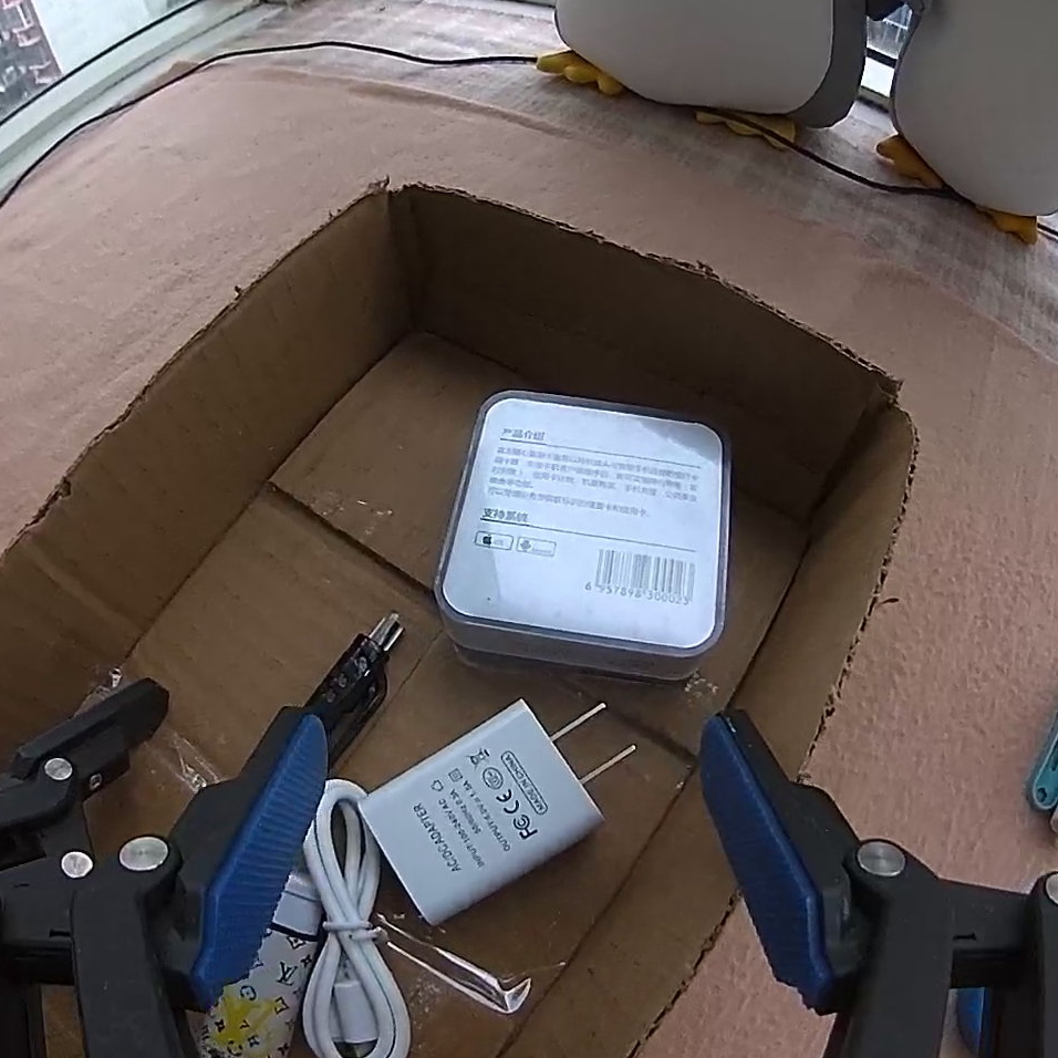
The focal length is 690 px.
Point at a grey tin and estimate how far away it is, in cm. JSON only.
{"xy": [584, 532], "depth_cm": 16.6}
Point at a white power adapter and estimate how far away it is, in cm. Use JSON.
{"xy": [479, 815], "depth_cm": 14.2}
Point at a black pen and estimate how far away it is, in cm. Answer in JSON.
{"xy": [356, 676], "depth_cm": 17.2}
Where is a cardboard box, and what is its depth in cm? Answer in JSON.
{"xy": [802, 636], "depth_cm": 14.6}
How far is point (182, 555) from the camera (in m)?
0.191
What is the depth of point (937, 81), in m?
0.236
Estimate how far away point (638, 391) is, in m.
0.200
